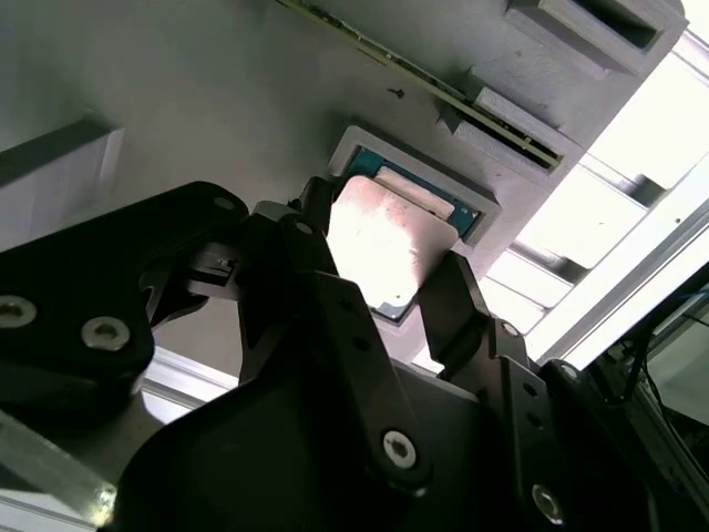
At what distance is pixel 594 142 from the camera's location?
0.144 metres

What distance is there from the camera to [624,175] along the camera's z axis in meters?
0.157

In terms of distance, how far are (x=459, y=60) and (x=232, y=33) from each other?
7.0 cm

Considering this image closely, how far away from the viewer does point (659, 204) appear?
162mm

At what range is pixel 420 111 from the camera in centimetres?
14.2

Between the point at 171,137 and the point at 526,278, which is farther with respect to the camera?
the point at 526,278

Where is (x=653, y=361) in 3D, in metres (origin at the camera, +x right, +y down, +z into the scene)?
(0.757, 0.251, 1.096)

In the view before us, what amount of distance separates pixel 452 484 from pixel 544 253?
0.128 metres

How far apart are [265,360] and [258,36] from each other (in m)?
0.098

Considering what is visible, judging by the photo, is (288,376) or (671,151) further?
(671,151)

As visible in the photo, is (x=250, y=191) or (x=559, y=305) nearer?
(x=250, y=191)

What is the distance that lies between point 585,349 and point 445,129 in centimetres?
12.4

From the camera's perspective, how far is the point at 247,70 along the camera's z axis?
0.138 metres

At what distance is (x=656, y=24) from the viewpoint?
0.347ft

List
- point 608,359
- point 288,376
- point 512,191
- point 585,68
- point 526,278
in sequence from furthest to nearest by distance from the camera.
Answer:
point 608,359 > point 526,278 > point 512,191 > point 585,68 > point 288,376

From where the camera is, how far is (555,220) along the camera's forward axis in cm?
16.6

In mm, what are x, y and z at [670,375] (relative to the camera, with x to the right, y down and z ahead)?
(818, 290, 1117)

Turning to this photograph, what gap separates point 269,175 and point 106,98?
5.9 centimetres

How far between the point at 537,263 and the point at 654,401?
105.5cm

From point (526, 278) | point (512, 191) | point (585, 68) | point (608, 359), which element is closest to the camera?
point (585, 68)

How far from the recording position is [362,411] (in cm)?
6.7

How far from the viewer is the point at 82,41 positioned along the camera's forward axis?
0.136 m

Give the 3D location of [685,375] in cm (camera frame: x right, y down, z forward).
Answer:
(85.4, 29.0, 111.5)
